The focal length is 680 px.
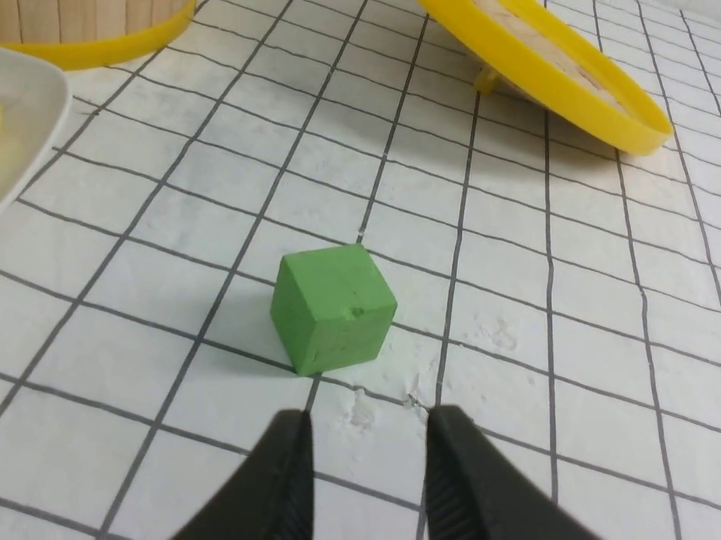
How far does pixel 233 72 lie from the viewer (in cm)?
40.5

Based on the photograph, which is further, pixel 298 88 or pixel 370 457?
pixel 298 88

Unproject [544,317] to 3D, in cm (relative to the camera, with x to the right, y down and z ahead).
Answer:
(8.5, 2.2, 31.7)

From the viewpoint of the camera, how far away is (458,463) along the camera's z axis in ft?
0.306

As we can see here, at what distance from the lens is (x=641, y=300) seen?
0.344 meters

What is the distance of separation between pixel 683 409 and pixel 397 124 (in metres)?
0.219

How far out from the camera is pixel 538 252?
1.155 ft

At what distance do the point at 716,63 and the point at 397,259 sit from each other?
0.445m

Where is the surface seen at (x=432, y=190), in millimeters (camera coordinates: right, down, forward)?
(39, -43, 369)

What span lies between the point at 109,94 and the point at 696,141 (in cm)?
38.9

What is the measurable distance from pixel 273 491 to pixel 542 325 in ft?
0.806

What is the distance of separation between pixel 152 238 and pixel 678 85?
0.449 meters

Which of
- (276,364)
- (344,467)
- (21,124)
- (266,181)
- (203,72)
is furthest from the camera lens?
(203,72)

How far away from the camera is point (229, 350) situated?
0.259m

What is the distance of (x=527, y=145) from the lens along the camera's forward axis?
0.428 metres

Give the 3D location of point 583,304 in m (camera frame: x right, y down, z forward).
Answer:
(0.107, 0.016, 0.330)

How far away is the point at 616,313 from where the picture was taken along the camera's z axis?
0.332 metres

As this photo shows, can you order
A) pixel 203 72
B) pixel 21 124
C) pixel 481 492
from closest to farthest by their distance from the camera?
pixel 481 492 → pixel 21 124 → pixel 203 72

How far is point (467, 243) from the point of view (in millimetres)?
343

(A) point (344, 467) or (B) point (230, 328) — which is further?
(B) point (230, 328)

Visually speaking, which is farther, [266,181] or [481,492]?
[266,181]

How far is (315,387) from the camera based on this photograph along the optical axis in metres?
0.257
